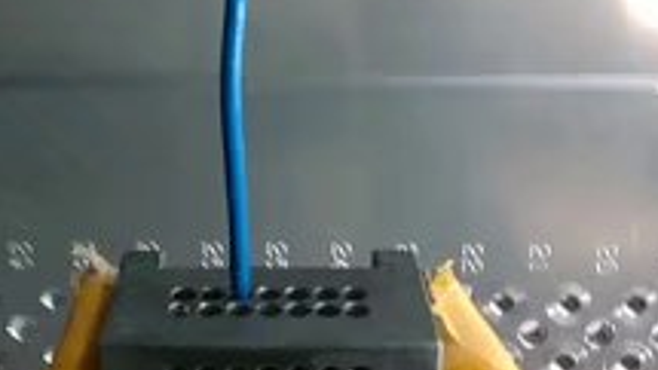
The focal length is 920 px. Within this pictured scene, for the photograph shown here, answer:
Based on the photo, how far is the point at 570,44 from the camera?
0.886 feet

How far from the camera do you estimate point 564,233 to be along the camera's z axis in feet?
0.94

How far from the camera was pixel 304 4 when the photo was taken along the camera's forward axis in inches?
10.37

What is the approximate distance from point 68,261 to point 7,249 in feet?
0.06

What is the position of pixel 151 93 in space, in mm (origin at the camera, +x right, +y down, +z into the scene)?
(-52, -27, 268)

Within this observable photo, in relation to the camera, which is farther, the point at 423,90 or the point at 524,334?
the point at 524,334

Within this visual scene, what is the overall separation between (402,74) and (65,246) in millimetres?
115

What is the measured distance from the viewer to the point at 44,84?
26.6 centimetres

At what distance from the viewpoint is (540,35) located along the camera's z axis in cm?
26.9

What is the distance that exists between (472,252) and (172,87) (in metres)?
0.10

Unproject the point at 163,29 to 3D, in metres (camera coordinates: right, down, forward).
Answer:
(-0.048, -0.045, 0.263)

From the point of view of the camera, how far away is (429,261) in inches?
11.28

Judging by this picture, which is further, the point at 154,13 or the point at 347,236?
the point at 347,236

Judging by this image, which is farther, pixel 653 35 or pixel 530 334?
pixel 530 334

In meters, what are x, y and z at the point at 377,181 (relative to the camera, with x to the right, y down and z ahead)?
(0.015, -0.001, 0.279)

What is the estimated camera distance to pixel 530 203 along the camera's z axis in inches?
11.13

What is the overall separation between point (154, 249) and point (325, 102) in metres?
0.07

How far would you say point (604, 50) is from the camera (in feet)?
0.89

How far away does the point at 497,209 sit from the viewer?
28.3cm

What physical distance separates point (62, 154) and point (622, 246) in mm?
171

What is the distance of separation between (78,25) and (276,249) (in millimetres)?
90
